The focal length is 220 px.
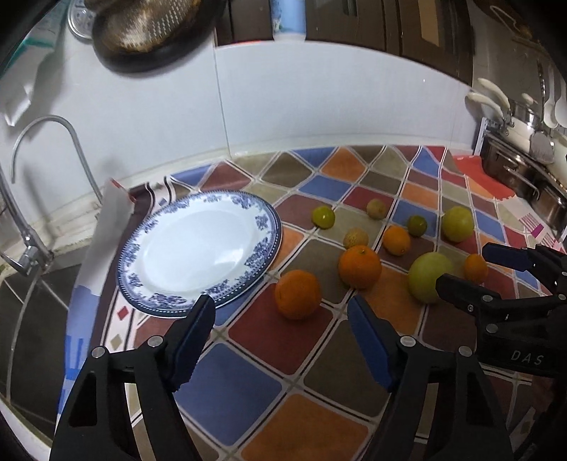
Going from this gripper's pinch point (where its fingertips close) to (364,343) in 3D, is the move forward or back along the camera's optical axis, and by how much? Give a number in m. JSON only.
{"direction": "back", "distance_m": 0.045}

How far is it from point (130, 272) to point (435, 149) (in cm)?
63.8

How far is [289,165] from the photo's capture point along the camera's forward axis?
35.9 centimetres

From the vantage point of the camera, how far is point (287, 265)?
224 mm

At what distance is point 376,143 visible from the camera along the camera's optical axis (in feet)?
1.25

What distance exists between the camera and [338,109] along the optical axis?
13.36 inches

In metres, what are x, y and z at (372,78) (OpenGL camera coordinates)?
(0.174, 0.308, -0.301)

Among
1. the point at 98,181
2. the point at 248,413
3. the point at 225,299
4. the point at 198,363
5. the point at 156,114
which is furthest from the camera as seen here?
the point at 98,181

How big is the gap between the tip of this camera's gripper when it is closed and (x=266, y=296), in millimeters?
70

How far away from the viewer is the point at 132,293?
0.19 meters

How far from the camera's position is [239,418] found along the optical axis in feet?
0.38

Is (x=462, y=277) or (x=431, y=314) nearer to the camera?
(x=431, y=314)

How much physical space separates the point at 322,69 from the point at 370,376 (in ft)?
1.39

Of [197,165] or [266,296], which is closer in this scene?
[266,296]

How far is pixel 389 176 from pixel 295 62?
26.8cm

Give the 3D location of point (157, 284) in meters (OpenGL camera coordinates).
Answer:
(-0.136, -0.048, -0.208)

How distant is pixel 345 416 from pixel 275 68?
0.44 meters

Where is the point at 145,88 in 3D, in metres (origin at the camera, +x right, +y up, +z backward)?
(-0.219, 0.246, -0.234)

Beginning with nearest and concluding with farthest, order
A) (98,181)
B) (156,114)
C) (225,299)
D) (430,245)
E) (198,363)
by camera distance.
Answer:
(198,363) → (225,299) → (430,245) → (156,114) → (98,181)

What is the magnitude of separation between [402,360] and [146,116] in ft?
1.38

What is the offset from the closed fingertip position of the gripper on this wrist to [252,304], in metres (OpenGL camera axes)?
(-0.026, -0.023, -0.062)

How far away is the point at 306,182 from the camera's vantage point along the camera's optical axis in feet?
1.16

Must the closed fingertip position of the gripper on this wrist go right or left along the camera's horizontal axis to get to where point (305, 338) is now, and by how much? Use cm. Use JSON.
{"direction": "right", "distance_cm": 2.0}

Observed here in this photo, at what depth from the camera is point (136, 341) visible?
0.16 metres

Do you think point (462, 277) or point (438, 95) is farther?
point (438, 95)

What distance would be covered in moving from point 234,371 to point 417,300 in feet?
0.59

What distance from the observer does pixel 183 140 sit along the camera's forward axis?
31.8cm
